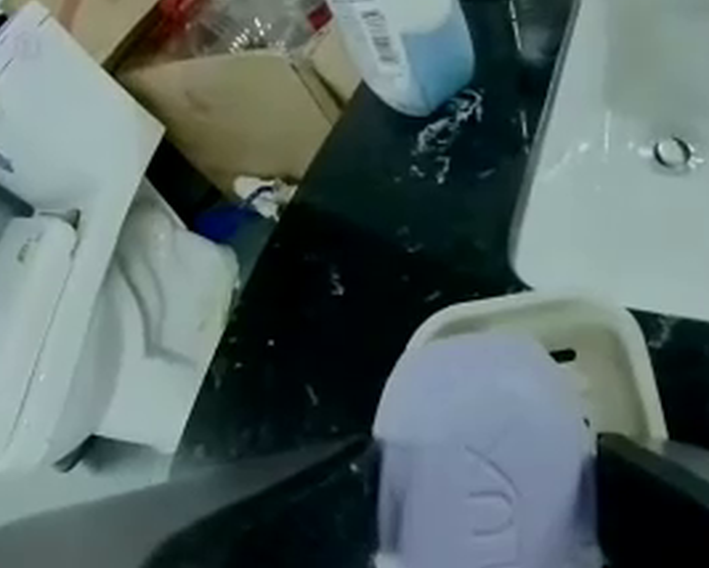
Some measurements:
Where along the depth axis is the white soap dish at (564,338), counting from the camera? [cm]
11.0
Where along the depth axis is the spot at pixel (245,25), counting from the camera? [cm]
68.9
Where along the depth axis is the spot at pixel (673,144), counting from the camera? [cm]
14.0
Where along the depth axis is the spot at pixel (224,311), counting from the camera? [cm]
98.3
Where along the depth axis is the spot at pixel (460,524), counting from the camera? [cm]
8.9
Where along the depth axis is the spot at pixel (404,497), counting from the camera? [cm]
9.7
